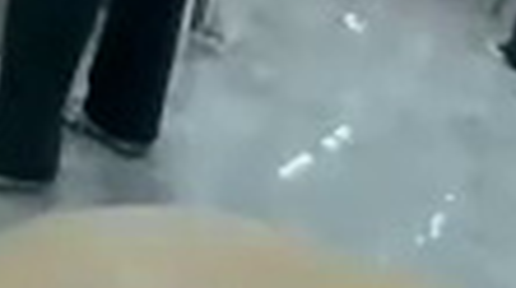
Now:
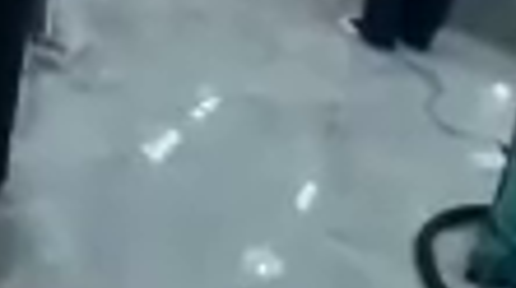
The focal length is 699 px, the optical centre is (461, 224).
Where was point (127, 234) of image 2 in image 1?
[268, 211]
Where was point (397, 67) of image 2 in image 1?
out of view
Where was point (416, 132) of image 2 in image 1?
out of view
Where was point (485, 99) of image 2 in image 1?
out of view
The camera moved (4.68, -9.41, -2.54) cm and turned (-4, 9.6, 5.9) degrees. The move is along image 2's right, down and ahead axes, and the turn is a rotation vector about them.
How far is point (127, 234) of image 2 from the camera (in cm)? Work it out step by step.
Match in image 1: (268, 211)
Lens distortion: too large to triangulate
Depth ≈ 139.8 cm
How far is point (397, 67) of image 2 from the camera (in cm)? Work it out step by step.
Match in image 1: out of view, so can't triangulate
Depth ≈ 283.6 cm
